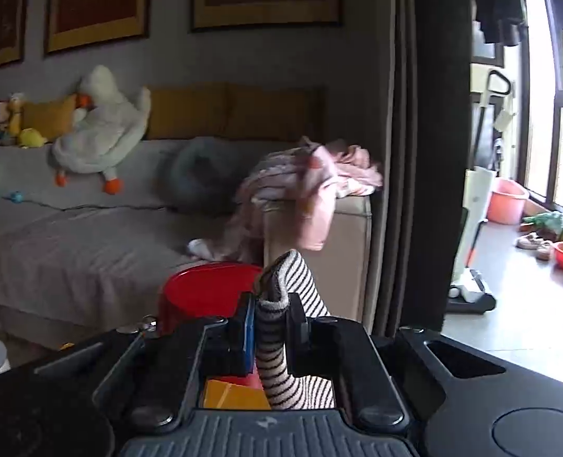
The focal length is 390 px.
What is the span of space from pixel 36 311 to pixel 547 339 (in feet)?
6.664

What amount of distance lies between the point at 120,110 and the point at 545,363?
2.152 metres

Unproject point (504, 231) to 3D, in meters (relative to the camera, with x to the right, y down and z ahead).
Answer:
(1.842, 0.044, 2.852)

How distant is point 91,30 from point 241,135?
3.421 feet

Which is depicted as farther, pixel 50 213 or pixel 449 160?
pixel 50 213

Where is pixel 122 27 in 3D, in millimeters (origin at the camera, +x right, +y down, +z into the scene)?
(-793, -1002, 1657)

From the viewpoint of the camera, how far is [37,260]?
3.530ft

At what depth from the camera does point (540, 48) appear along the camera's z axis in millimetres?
2789

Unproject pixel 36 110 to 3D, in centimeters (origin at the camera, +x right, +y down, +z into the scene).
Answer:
(-136.5, -64.5, 179.7)

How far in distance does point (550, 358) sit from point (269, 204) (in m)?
1.335

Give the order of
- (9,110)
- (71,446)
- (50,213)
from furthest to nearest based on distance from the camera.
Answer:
(9,110)
(50,213)
(71,446)

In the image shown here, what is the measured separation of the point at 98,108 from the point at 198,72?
535 mm

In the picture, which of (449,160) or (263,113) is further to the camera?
(263,113)

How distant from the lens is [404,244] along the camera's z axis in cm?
108.5

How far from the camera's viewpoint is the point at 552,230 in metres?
2.543

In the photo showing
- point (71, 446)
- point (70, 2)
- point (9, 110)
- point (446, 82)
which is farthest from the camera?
point (9, 110)

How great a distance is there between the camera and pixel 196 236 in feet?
4.088

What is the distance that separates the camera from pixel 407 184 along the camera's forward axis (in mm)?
1028

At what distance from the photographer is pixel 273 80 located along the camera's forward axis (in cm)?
161.2

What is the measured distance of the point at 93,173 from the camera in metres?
1.611

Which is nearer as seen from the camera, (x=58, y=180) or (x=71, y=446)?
(x=71, y=446)

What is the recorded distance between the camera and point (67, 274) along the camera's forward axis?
103.9 centimetres

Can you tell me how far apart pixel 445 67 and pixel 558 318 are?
1.343 metres
